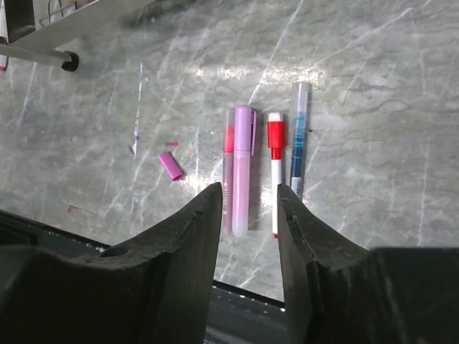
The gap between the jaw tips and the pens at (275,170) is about 146 mm.
